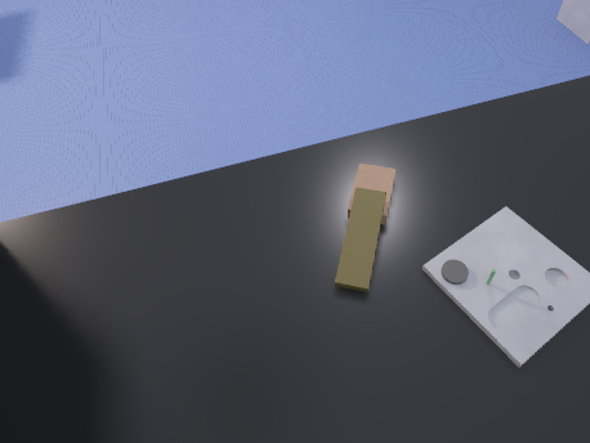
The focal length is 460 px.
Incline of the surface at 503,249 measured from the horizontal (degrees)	0
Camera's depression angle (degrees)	54
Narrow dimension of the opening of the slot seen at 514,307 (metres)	0.030
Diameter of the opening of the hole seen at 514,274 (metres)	0.014
